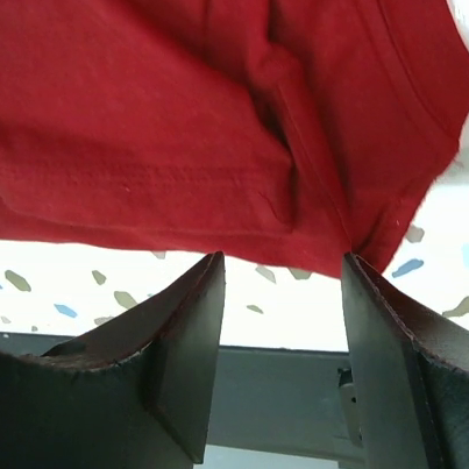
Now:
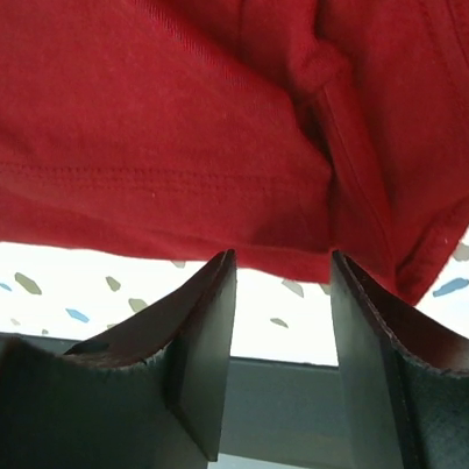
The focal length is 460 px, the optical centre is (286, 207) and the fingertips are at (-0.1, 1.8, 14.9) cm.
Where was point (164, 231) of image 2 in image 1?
[143, 223]
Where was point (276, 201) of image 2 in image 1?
[244, 190]
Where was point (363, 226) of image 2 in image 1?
[322, 210]
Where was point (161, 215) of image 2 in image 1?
[140, 206]
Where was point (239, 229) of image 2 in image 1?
[211, 218]
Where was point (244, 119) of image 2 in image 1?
[212, 115]
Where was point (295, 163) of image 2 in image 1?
[258, 154]
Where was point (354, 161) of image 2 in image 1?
[310, 151]
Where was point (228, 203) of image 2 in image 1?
[201, 193]
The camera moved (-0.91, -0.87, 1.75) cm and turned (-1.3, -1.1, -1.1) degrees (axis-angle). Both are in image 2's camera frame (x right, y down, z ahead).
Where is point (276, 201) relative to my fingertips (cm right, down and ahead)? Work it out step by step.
Match in image 1: (244, 190)
Lens distortion: small
Corrected for the turn = (244, 190) rotated by (1.3, 1.1, 1.1) degrees = (253, 179)
Shift in x = 253 - 276 = -23 px
Pixels from centre = 253 - 286 = -33 px
Depth = (focal length × move right - pixels from centre × move ahead) / shift = (460 × (-0.91) - (-33) × 1.75) / (-23) = (-418.6 - (-57.75)) / (-23) = -360.85 / (-23) = 15.7 cm
Right of the camera = (x - centre x) × depth / focal length = (276 - 286) × 15.7 / 460 = -0.3 cm
Down from the camera = (y - centre y) × depth / focal length = (201 - 207) × 15.7 / 460 = -0.2 cm
From the fingertips = (right, down, depth) - fingertips = (-0.3, -0.2, 15.7) - (-0.1, 1.8, 14.9) = (-0.2, -2.0, 0.8) cm
Between the fingers? no
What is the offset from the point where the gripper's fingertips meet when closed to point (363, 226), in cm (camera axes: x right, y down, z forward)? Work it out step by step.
Match in image 1: (322, 210)
Lens distortion: small
Corrected for the turn = (322, 210) rotated by (1.3, 1.1, 1.1) degrees = (331, 200)
Shift in x = 331 - 363 = -32 px
Pixels from centre = 331 - 286 = 45 px
Depth = (focal length × move right - pixels from centre × move ahead) / shift = (460 × (-0.91) - 45 × 1.75) / (-32) = (-418.6 - 78.75) / (-32) = -497.35 / (-32) = 15.5 cm
Right of the camera = (x - centre x) × depth / focal length = (363 - 286) × 15.5 / 460 = 2.6 cm
Down from the camera = (y - centre y) × depth / focal length = (226 - 207) × 15.5 / 460 = 0.6 cm
From the fingertips = (right, down, depth) - fingertips = (2.6, 0.6, 15.5) - (-0.1, 1.8, 14.9) = (2.7, -1.2, 0.6) cm
Between the fingers? maybe
